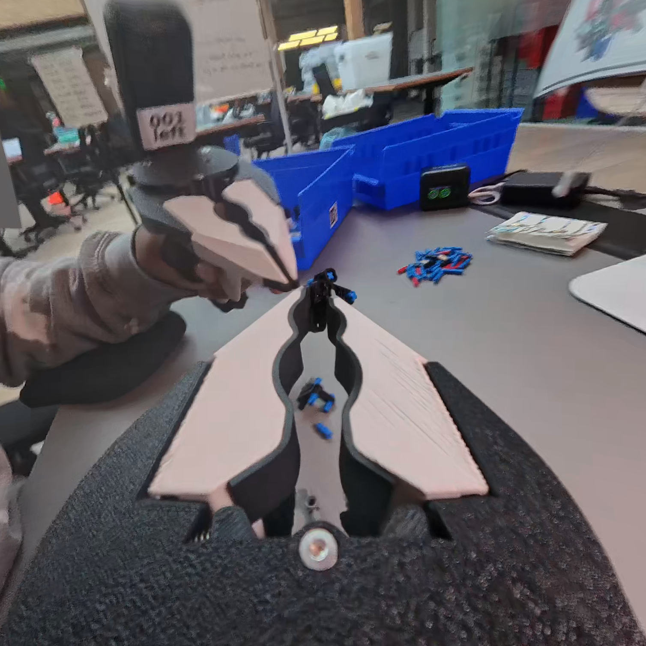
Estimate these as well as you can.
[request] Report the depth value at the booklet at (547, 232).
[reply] 41.0 cm.
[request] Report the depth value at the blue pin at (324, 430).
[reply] 24.3 cm.
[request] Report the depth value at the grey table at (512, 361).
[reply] 27.2 cm.
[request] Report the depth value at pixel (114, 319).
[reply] 33.5 cm.
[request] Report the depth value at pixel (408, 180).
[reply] 59.1 cm.
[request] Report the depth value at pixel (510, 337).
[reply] 29.5 cm.
